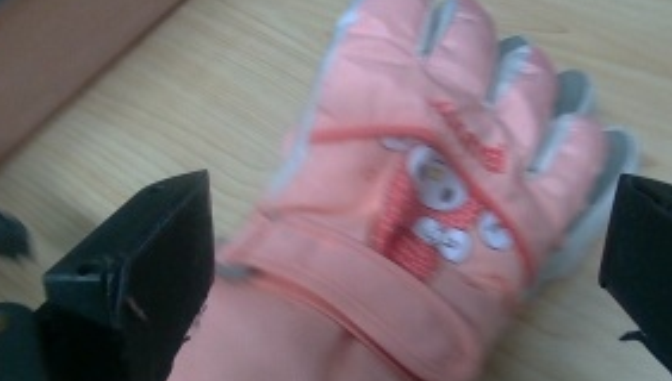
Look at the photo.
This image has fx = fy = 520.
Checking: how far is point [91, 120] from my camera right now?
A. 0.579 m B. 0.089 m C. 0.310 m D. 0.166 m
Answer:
C
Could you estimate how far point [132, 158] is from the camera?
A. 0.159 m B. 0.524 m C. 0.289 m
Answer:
C
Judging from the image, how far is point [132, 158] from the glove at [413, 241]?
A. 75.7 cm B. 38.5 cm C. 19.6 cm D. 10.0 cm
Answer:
C
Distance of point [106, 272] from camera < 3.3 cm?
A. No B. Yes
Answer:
A
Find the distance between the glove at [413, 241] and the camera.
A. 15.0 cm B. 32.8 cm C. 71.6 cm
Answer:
A
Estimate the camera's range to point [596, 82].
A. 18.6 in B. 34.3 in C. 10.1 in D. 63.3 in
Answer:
C
